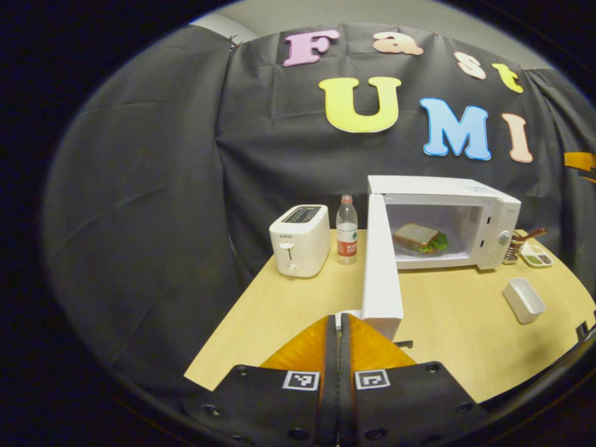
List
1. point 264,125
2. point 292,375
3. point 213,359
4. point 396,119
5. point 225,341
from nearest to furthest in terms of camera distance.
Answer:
point 292,375 → point 213,359 → point 225,341 → point 396,119 → point 264,125

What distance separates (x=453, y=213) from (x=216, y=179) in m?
0.975

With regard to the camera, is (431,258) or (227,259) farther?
(227,259)

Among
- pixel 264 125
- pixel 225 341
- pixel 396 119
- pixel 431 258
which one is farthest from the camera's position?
pixel 264 125

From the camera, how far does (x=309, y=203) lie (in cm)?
84.2

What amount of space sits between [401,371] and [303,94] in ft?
3.056

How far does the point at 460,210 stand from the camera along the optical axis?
50.7 cm

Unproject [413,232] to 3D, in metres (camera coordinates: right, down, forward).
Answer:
(0.381, 0.033, 0.578)

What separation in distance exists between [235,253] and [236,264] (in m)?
0.067

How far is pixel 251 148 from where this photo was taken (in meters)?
0.786

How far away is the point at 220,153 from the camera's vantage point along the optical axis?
83.0 cm

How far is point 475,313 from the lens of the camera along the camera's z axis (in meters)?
0.285

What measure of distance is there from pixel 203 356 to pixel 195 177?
697 mm

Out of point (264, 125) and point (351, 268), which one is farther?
point (264, 125)

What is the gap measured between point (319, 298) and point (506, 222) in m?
0.584

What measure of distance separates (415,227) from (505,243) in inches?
13.01

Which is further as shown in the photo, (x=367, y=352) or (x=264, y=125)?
(x=264, y=125)

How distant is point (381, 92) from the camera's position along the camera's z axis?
602mm

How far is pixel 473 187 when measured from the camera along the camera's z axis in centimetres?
41.7

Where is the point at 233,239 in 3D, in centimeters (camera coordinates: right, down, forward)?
(-34.4, 9.1, 100.4)

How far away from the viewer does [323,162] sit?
0.763 metres

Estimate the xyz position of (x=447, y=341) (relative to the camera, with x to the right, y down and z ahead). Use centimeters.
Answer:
(29.3, 28.5, 25.2)

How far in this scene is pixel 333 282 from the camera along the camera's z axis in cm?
53.1
